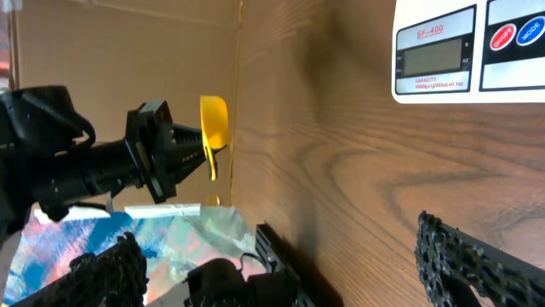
**sideways and vertical correction to aim the gripper at the scale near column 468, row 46? Give it in cm. Just the number. Count right and up as positive.**
13.2, 5.9

**Should you shift left or right to be lined up with the blue button?**
right

